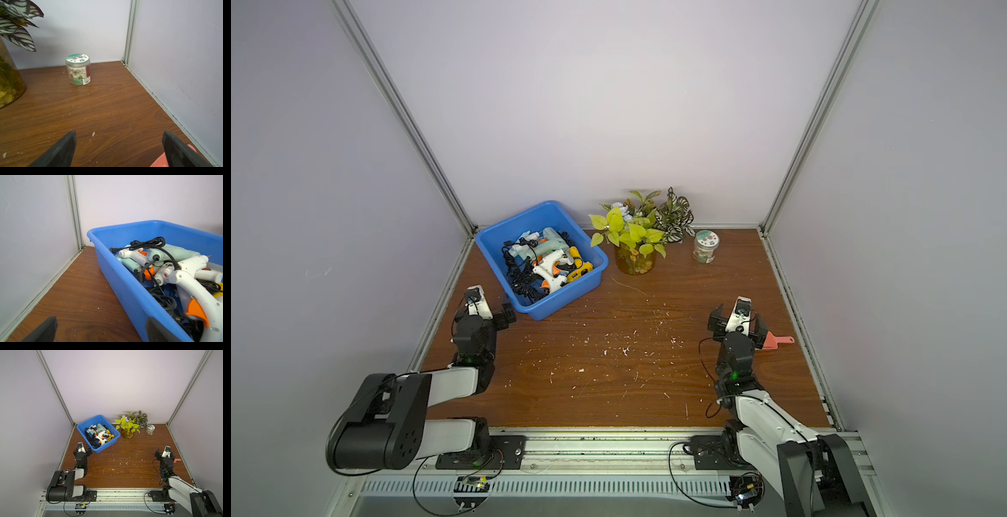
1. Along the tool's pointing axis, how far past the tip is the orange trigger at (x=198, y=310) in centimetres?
4.3 cm
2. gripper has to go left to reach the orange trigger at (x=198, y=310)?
no
